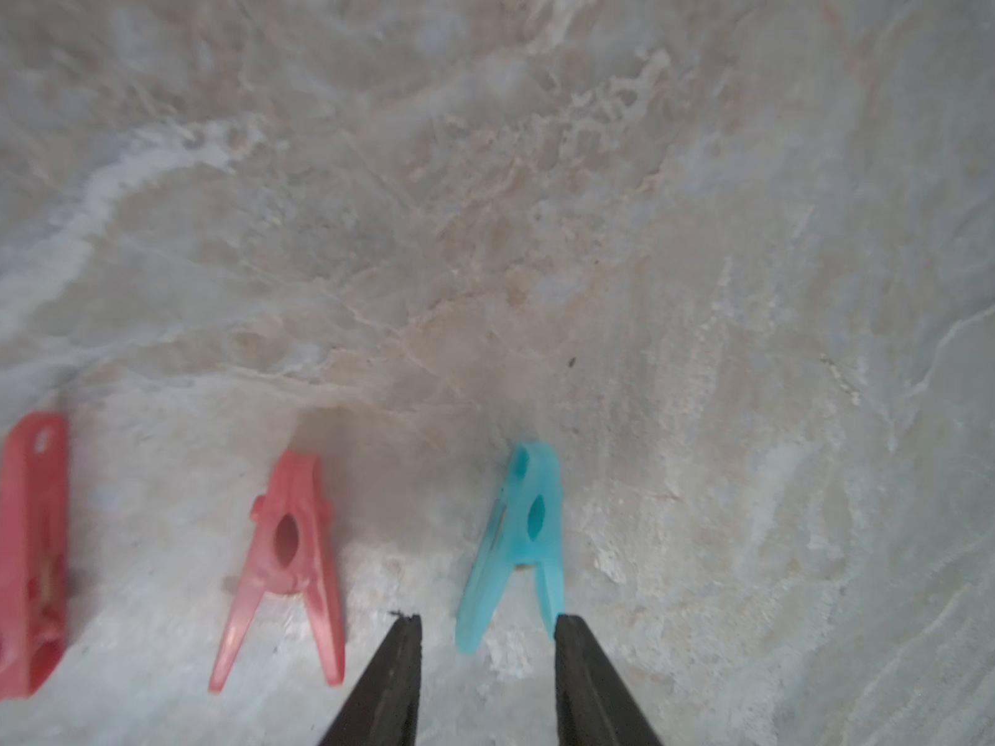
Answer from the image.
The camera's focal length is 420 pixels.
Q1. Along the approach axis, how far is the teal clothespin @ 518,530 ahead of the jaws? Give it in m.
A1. 0.017 metres

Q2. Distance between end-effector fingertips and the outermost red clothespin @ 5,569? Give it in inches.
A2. 3.8 inches

